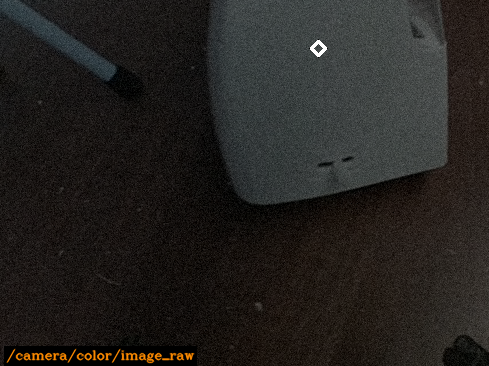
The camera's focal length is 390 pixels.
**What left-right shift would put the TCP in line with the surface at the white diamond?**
right: 0.008 metres

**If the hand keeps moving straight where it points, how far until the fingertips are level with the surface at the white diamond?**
approx. 0.084 metres

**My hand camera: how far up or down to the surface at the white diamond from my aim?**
up: 0.068 metres

